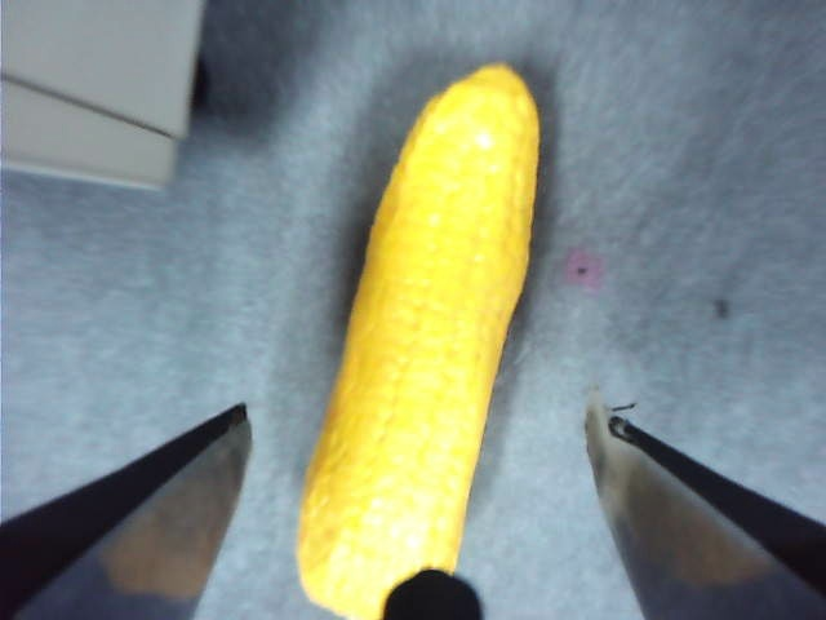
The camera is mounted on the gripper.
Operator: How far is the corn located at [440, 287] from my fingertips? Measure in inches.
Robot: 1.2 in.
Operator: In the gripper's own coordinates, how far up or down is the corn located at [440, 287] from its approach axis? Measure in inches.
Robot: Up: 1.2 in.
